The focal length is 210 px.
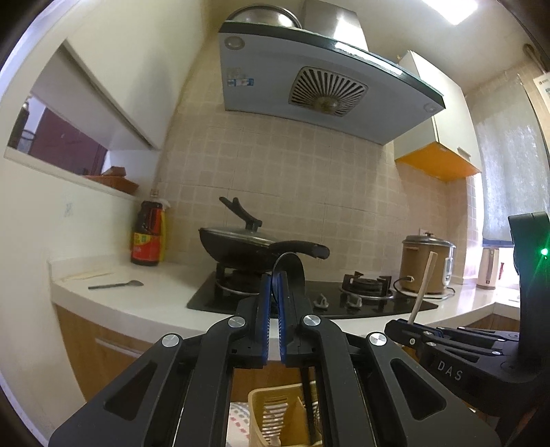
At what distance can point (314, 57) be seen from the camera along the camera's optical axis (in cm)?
53.6

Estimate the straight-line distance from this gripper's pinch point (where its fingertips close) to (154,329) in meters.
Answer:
0.301

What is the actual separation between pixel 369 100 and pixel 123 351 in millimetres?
1129

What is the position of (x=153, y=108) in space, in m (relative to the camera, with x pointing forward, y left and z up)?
(0.650, 0.490, 0.480)

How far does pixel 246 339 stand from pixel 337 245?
952 millimetres

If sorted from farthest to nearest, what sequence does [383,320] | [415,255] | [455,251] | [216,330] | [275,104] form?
[455,251], [275,104], [415,255], [383,320], [216,330]

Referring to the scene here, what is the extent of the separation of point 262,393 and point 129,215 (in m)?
0.774

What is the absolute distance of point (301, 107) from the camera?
0.882m

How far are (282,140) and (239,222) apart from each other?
0.441 m

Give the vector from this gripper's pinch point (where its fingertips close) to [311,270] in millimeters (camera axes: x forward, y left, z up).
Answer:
(822, -168, -159)

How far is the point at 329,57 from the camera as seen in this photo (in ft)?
1.681

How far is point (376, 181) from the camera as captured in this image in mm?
1021

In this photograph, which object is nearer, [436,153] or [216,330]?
[216,330]

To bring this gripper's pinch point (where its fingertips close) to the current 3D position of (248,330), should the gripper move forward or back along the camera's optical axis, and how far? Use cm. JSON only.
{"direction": "back", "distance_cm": 5.1}

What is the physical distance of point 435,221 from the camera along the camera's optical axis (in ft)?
3.568

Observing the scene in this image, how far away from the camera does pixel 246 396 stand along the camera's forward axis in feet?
1.084

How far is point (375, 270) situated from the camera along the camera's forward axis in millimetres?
1004

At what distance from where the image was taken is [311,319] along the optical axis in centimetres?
8.2

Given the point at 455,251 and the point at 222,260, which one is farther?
the point at 455,251

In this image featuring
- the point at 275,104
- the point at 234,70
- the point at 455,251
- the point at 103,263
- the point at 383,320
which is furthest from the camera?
the point at 455,251

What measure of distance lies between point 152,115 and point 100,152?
0.462 metres

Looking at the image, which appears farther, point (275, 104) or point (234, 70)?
point (275, 104)

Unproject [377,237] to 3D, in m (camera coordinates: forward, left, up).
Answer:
(1.011, -0.533, -0.048)

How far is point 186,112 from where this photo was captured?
34.76 inches

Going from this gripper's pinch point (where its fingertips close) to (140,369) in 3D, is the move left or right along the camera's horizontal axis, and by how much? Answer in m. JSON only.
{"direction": "left", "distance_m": 0.046}

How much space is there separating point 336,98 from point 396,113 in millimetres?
284

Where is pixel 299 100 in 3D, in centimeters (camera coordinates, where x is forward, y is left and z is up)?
(83.1, -11.4, 57.4)
